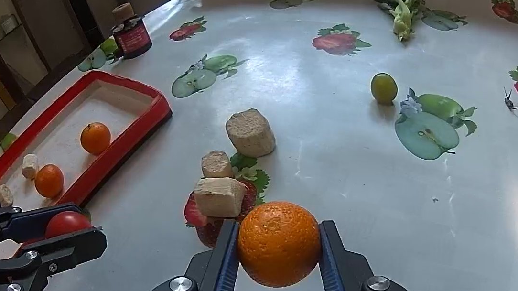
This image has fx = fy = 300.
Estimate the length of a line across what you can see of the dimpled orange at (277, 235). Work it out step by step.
Actual span ≈ 3.4 cm
Edges: (274, 201), (283, 287)
Apparent span = √((283 - 274)² + (287 - 201)²) = 86 px
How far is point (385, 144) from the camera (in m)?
0.235
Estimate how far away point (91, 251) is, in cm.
13.9
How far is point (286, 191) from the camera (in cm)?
22.1
